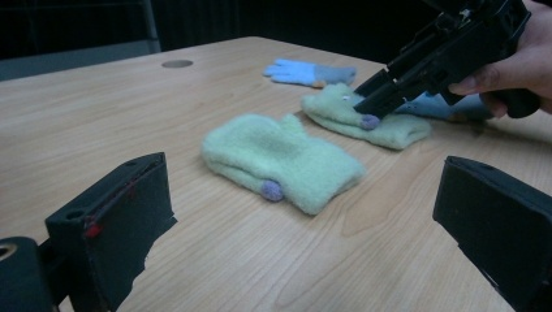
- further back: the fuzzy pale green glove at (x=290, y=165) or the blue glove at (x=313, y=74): the blue glove
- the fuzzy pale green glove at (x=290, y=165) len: 10.7 cm
